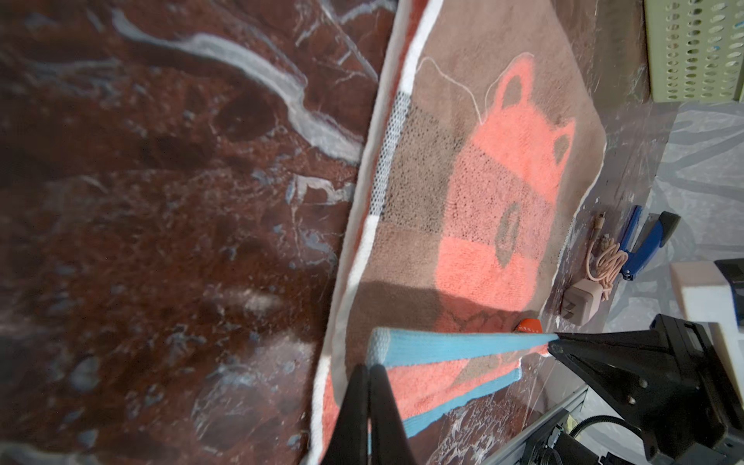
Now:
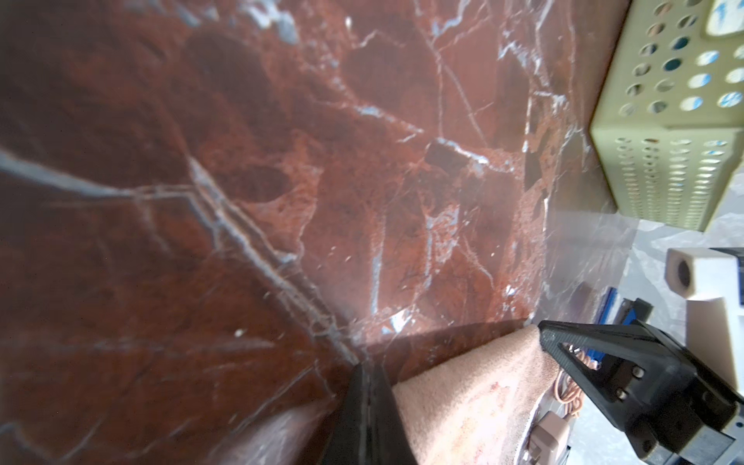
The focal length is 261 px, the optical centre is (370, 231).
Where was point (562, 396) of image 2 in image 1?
[594, 274]
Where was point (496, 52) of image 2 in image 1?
out of view
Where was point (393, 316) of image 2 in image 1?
out of view
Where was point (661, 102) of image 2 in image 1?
out of view
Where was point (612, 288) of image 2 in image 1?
[637, 206]
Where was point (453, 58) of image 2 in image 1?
out of view
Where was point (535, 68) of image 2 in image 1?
out of view
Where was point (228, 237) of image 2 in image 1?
out of view
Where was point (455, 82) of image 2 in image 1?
out of view
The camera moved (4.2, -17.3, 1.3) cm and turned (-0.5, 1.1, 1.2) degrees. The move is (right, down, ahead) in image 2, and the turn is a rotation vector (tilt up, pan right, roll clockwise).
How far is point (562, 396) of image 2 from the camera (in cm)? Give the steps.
Match in image 1: (594, 274)
Lens distortion: small, but non-square pixels can throw off triangulation
Depth by eye ~ 38.1 cm
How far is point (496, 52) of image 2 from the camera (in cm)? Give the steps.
Match in image 1: out of view, so can't triangulate
Depth by eye ~ 11.7 cm
